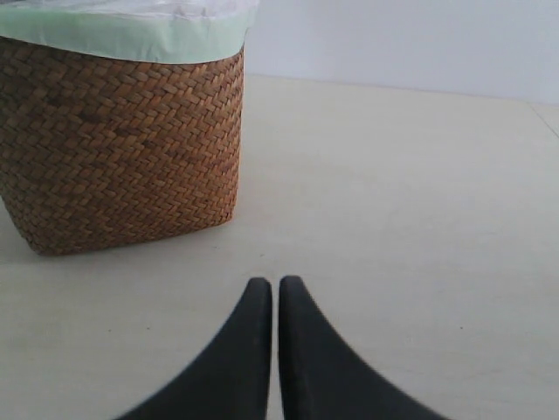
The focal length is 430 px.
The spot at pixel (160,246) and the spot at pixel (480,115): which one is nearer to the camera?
The spot at pixel (160,246) is nearer the lens.
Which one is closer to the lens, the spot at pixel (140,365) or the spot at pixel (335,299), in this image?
The closer one is the spot at pixel (140,365).
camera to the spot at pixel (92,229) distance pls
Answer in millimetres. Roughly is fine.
The depth is 317mm.
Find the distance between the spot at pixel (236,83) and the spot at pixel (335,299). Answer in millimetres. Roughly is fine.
Approximately 179mm.
